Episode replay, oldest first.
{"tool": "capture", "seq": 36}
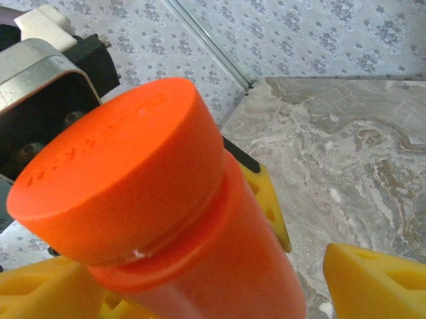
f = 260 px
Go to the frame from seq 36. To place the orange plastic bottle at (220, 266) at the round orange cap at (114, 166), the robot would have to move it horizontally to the left in the image.
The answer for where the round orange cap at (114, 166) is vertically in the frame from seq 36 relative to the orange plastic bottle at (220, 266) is up.
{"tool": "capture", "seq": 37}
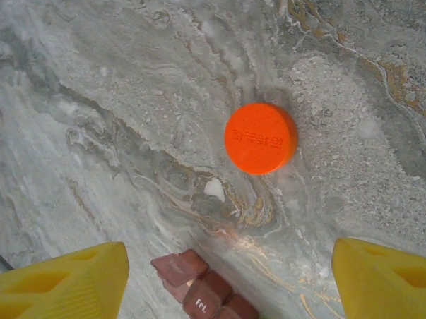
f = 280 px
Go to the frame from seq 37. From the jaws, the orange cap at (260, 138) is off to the right as seen in the photo.
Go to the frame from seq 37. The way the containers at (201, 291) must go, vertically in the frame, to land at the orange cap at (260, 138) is up.
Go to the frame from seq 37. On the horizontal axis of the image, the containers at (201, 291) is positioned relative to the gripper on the left.
